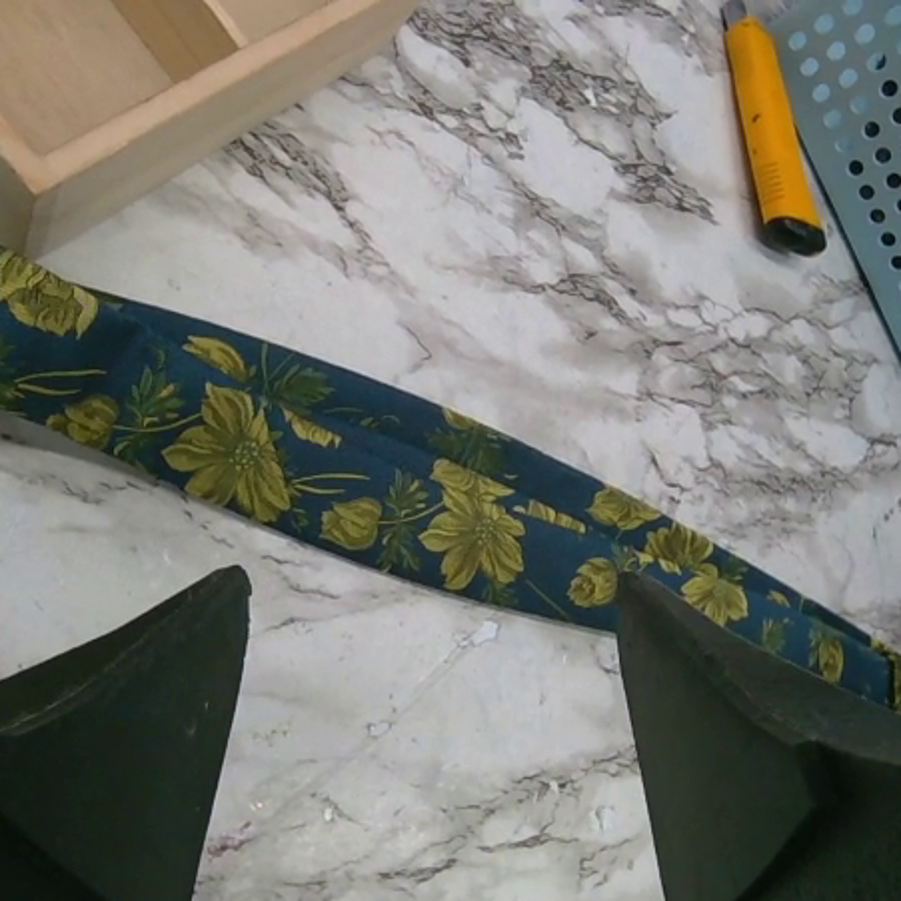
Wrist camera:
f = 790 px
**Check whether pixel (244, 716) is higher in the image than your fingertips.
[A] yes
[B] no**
[B]

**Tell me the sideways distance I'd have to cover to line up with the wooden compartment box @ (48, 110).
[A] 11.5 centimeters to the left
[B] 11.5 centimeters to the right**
[A]

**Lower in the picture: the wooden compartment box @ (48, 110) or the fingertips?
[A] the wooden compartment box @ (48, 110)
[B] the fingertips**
[B]

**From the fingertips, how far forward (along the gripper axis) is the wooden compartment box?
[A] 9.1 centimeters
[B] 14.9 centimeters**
[B]

